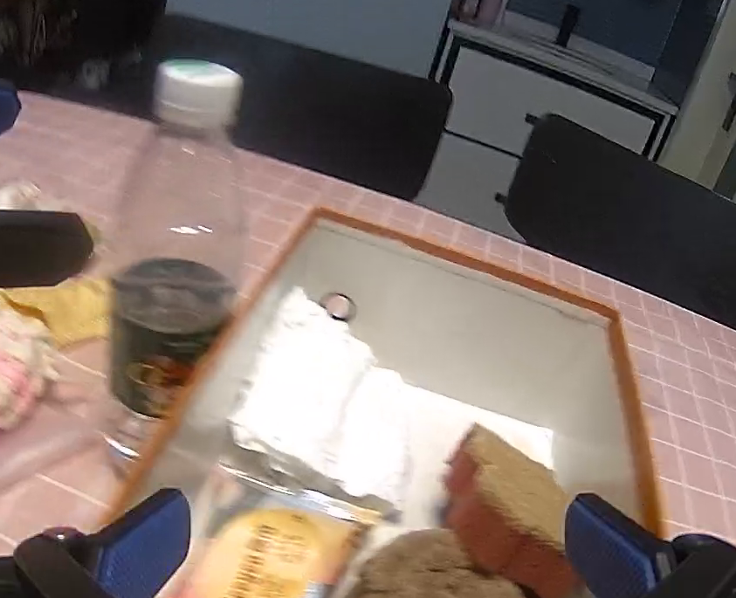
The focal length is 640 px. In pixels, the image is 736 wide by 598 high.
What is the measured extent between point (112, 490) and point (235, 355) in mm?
109

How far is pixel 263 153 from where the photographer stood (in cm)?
80.4

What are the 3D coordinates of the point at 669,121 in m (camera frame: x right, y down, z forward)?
(0.951, -0.577, 1.882)

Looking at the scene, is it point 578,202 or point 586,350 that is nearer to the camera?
point 586,350

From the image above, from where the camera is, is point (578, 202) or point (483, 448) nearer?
point (483, 448)

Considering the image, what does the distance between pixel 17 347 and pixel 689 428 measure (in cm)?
52.6

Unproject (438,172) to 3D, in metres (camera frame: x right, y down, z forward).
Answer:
(0.233, -0.421, 2.147)

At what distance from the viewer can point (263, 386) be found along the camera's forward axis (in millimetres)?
364

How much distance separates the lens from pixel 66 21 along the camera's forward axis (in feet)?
8.73

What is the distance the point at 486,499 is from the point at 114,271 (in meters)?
0.20

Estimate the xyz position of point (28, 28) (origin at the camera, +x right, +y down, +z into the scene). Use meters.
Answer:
(-1.534, -1.249, 2.509)

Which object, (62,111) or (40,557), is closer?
(40,557)

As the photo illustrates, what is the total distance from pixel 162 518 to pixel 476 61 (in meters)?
2.02

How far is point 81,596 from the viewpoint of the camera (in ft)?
0.23

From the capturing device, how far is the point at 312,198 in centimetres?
69.2

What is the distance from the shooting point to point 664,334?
65.2cm

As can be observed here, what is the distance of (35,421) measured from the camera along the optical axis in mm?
345

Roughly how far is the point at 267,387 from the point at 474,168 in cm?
185.2

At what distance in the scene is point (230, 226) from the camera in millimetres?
269

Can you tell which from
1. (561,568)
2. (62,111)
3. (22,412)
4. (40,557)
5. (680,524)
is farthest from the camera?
(62,111)

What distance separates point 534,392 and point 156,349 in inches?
10.75

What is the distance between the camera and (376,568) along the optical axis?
0.28 meters

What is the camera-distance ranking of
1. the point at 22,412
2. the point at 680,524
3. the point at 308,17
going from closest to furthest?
the point at 22,412 < the point at 680,524 < the point at 308,17
